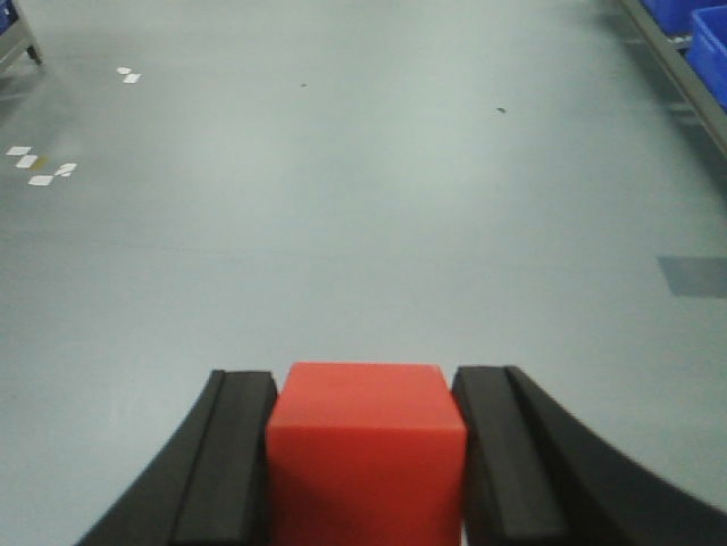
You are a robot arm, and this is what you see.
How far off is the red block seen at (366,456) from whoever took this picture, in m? The red block seen at (366,456) sits about 0.100 m away.
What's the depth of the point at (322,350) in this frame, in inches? Around 50.9 in.
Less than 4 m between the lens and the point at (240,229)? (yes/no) Yes
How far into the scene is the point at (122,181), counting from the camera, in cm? That's 176.2 cm.
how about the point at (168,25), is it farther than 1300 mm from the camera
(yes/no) Yes
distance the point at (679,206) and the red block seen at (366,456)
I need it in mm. Close to 1771 mm.
